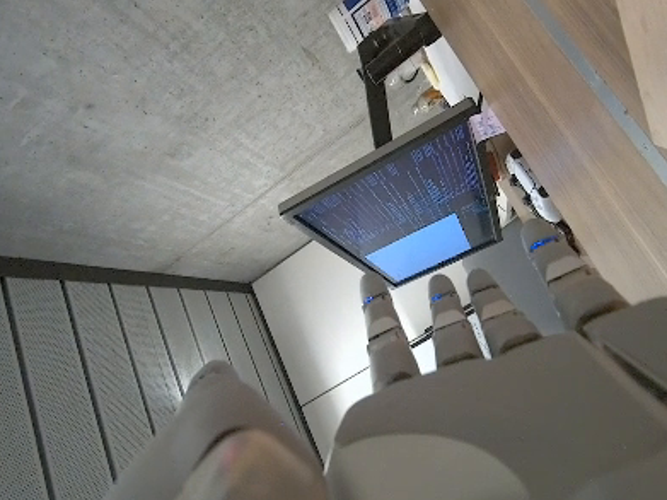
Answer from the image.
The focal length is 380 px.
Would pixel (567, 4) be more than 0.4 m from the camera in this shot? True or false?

False.

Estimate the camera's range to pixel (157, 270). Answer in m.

Maybe 2.07 m.

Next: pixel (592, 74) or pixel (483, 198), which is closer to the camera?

Pixel (592, 74) is in front.

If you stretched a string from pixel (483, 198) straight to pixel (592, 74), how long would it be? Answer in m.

About 0.60 m, straight-line.

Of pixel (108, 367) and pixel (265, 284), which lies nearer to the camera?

Looks like pixel (108, 367).

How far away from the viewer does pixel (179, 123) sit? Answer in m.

1.33 m from the camera.

